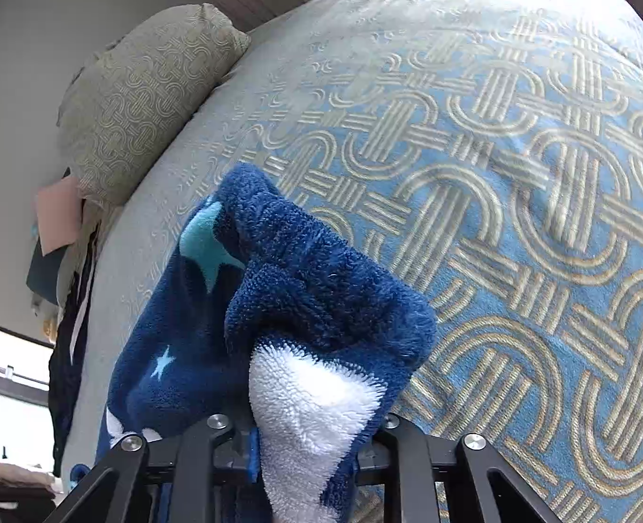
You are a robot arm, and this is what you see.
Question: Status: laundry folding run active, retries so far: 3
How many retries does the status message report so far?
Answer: 3 retries

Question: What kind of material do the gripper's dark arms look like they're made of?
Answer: Black plastic or metal

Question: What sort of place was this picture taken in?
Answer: It looks like a bedroom, with the camera looking over a bed.

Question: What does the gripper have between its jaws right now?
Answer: It is holding a fuzzy dark blue cloth with white and teal patches.

Question: What depth would a depth sensor at the camera report for the spot at [315, 318]?
Answer: 3.4 inches

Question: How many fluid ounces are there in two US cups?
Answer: 16 fluid ounces

Question: Please compare the surface at [271, 385] and the surface at [356, 228] and say which is nearer to the camera.
Answer: the surface at [271, 385]

